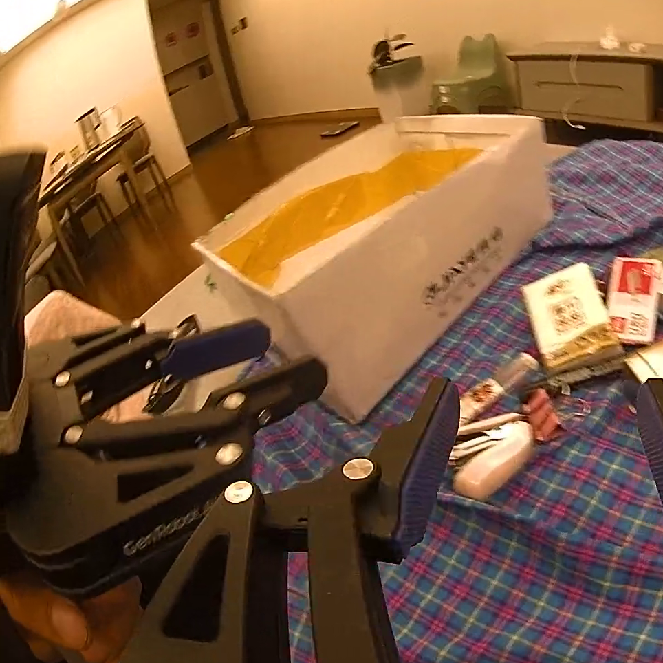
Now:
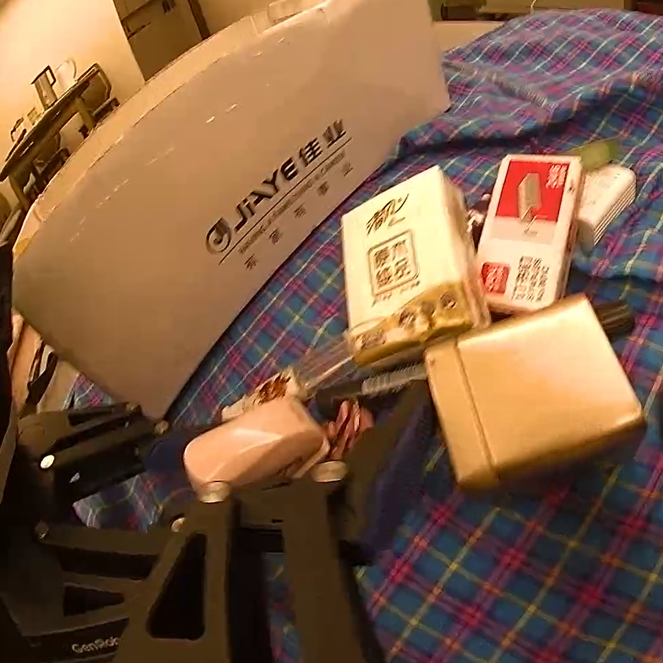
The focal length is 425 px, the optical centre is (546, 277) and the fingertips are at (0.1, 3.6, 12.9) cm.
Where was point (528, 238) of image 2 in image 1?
[635, 303]
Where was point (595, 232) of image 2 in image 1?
out of view
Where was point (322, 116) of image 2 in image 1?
[489, 224]
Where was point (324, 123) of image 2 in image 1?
[491, 229]
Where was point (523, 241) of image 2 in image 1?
[632, 305]
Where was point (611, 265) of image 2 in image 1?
out of view
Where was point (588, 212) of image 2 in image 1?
out of view
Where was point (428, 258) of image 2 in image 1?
[591, 312]
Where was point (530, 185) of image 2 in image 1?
[634, 275]
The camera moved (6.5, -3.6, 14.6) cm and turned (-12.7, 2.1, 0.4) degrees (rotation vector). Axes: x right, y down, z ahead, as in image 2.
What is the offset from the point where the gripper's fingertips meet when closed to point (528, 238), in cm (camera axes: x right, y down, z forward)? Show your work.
In image 1: (635, 303)
Lens distortion: small
Corrected for the turn = (635, 303) rotated by (12.7, -2.1, -0.4) degrees = (620, 208)
Shift in x = 620 - 528 = 92 px
Pixels from centre = 620 - 546 = 74 px
Depth = (focal length * move right - pixels from centre * move ahead) / shift = (425 * 6.5 - 74 * 14.6) / 92 = (2762.5 - 1080.4) / 92 = 1682.1 / 92 = 18.3 cm
Right of the camera = (x - centre x) * depth / focal length = (528 - 546) * 18.3 / 425 = -0.8 cm
Down from the camera = (y - centre y) * depth / focal length = (238 - 277) * 18.3 / 425 = -1.7 cm
From the fingertips = (right, down, depth) - fingertips = (-0.8, -1.7, 18.3) - (0.1, 3.6, 12.9) = (-0.9, -5.3, 5.4) cm
Is that point where the fingertips would close? no
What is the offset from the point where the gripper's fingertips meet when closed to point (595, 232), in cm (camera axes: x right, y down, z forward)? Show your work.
In image 1: out of view, so can't triangulate
Estimated depth ≈ 19.0 cm
Right of the camera = (x - centre x) * depth / focal length = (595 - 546) * 19.0 / 425 = 2.2 cm
Down from the camera = (y - centre y) * depth / focal length = (232 - 277) * 19.0 / 425 = -2.0 cm
From the fingertips = (right, down, depth) - fingertips = (2.2, -2.0, 19.0) - (0.1, 3.6, 12.9) = (2.1, -5.6, 6.1) cm
Is that point where the fingertips would close? no
